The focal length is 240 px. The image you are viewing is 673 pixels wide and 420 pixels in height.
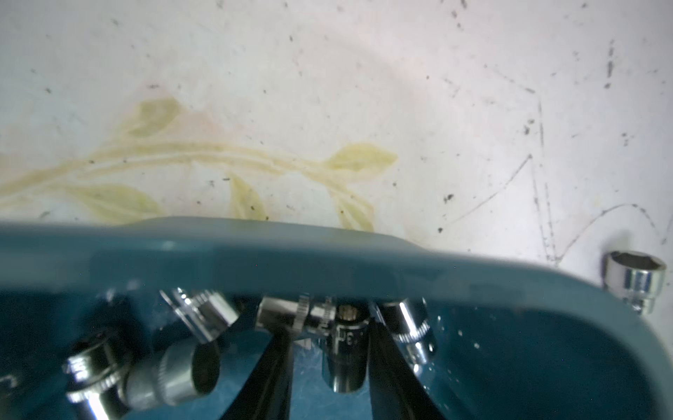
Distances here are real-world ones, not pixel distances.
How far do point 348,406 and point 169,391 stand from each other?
0.075m

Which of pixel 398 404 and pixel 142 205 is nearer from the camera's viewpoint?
pixel 398 404

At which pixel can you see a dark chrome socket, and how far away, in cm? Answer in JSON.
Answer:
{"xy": [346, 356], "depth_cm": 8.1}

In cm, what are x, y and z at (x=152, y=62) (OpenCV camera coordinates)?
(-6.0, -4.5, 7.9)

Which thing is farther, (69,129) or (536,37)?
(536,37)

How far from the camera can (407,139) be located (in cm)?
9.8

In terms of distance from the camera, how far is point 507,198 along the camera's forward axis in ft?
0.363

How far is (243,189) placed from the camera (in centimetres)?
9.0

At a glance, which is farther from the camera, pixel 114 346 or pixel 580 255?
pixel 580 255

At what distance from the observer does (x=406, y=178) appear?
0.330ft

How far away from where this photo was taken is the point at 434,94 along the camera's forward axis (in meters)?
0.098

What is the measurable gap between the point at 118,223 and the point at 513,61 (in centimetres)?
16.8

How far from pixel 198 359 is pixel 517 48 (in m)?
0.169

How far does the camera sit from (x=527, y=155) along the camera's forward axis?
10.9cm

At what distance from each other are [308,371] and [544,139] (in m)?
0.146

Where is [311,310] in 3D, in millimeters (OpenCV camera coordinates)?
(-7, 33, 79)

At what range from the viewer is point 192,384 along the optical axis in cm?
7.6

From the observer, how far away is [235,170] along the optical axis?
0.088 meters
